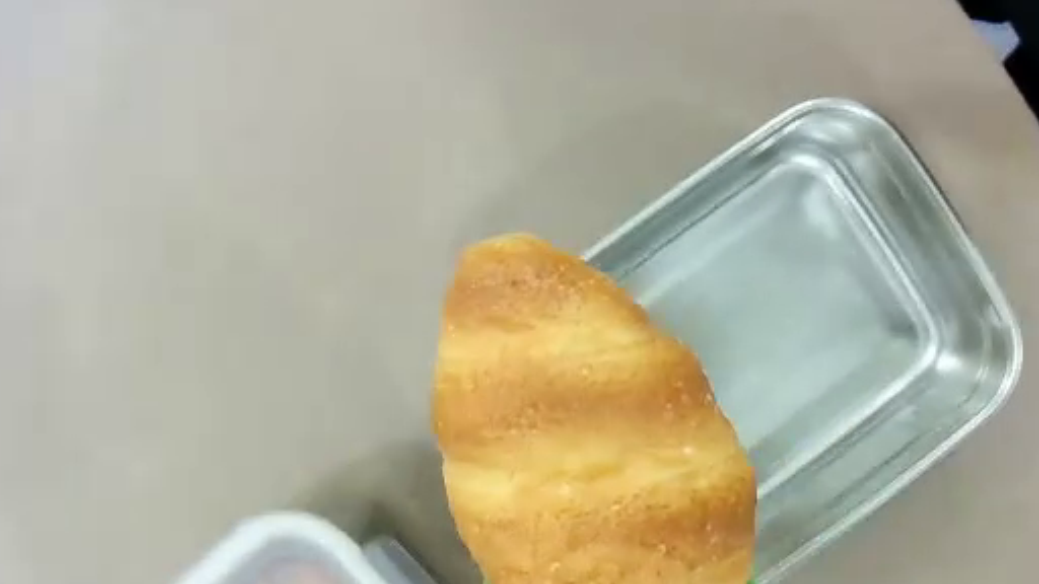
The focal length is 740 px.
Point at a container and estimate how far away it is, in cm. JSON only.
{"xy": [845, 317], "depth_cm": 28.4}
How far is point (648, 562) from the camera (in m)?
0.106
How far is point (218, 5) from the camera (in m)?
0.266
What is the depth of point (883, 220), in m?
0.266
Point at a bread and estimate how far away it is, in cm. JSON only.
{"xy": [601, 485], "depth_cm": 10.7}
